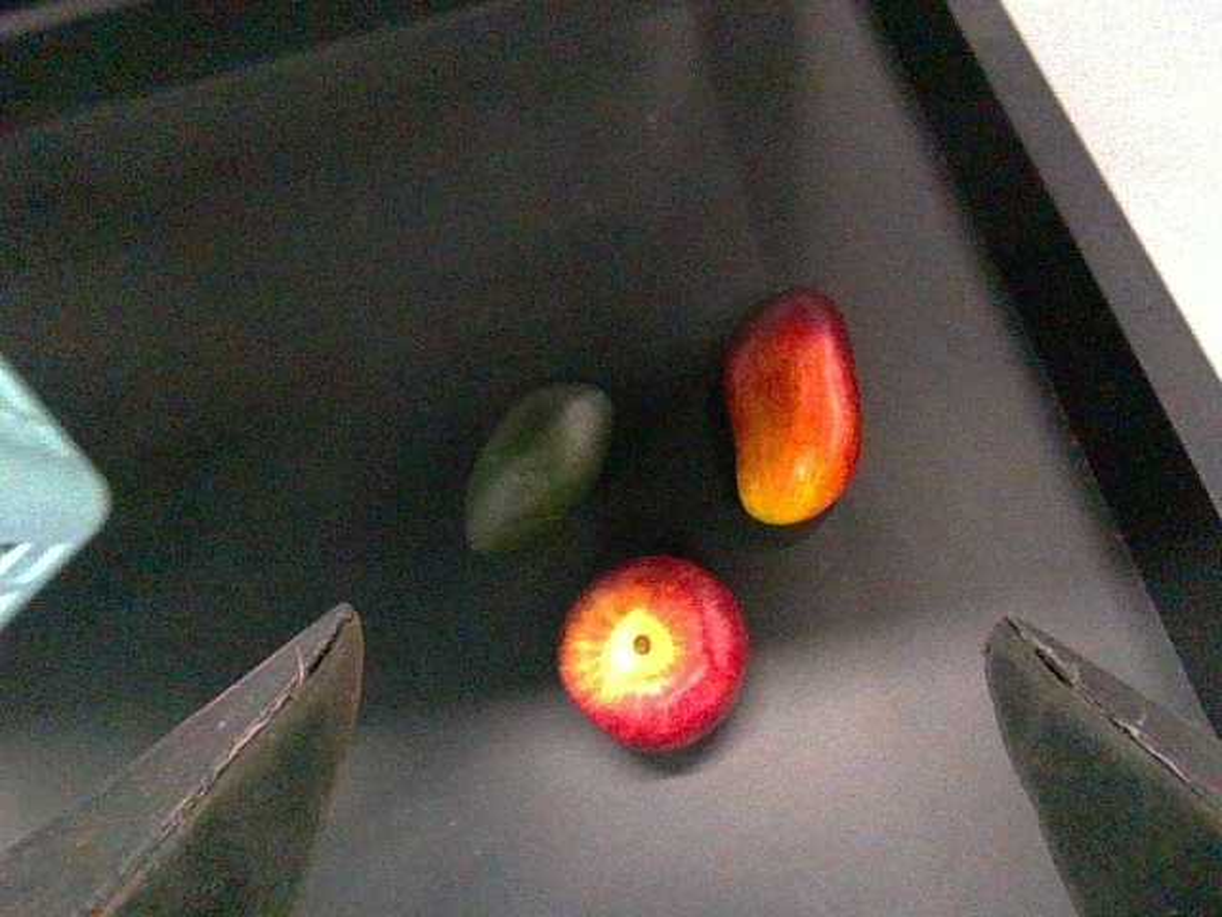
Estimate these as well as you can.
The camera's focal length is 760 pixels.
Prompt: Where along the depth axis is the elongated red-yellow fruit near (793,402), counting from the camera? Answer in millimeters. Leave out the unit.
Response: 352

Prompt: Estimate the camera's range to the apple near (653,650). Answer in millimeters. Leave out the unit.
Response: 302

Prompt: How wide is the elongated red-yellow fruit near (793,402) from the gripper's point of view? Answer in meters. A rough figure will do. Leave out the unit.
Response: 0.06

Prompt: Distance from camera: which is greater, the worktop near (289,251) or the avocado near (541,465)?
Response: worktop

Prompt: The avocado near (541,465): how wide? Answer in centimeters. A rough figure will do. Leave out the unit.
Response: 5

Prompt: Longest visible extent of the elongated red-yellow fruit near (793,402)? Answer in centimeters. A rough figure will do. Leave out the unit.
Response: 11

